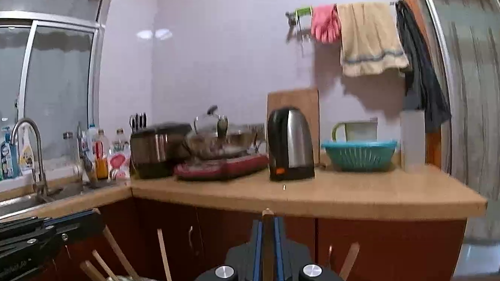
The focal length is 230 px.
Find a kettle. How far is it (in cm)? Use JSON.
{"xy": [288, 134], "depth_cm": 67.5}
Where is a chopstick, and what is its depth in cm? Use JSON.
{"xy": [89, 269], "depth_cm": 13.5}
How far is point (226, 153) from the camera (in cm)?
84.8
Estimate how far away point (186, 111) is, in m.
1.340
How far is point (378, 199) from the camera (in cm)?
45.4
